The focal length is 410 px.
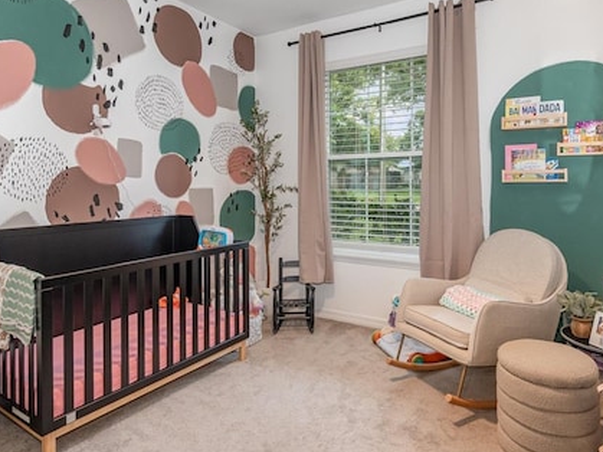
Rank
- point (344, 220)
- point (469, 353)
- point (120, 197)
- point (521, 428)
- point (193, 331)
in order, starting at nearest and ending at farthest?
point (521, 428)
point (469, 353)
point (193, 331)
point (120, 197)
point (344, 220)

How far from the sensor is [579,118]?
253 cm

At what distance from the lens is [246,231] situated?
151 inches

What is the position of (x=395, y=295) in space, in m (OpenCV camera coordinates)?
(0.76, 0.56, 3.29)

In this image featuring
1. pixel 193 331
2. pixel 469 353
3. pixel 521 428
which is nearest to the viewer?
pixel 521 428

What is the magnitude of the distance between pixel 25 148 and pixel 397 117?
2.55 meters

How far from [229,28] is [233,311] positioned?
98.2 inches

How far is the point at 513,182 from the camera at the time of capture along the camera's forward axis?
9.03ft

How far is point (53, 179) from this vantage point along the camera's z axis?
2.47 m

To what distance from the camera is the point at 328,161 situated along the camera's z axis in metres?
3.66

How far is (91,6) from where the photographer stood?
2.60 meters

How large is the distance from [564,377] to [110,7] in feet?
10.7

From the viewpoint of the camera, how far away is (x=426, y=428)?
6.47 ft

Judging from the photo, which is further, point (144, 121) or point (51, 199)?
point (144, 121)

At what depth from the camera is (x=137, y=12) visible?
2.87 metres

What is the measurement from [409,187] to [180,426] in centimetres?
232

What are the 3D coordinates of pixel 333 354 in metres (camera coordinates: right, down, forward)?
(0.22, 0.89, 2.86)

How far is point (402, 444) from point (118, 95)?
8.80 ft

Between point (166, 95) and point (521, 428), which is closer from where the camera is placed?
point (521, 428)

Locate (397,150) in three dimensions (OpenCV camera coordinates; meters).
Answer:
(0.79, -0.62, 3.31)

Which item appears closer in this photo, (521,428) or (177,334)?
(521,428)

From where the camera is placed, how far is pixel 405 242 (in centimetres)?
336

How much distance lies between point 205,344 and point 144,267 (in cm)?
64
